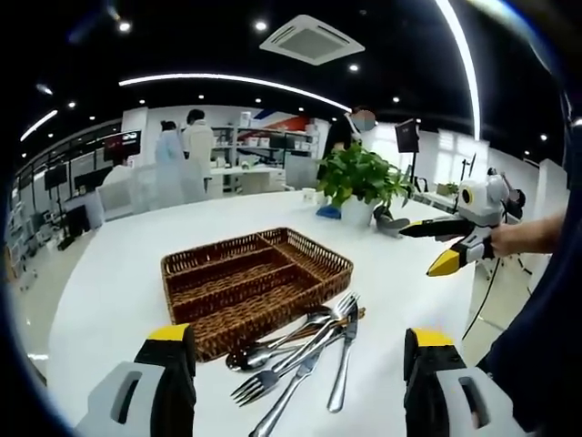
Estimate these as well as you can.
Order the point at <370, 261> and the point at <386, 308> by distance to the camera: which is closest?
point at <386, 308>
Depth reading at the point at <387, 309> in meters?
0.330
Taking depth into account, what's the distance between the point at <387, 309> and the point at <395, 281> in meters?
0.109
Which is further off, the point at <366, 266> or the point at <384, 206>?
point at <384, 206>
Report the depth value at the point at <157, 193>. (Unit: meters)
0.867
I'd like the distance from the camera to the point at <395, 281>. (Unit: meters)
0.416
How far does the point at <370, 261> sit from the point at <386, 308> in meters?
0.180
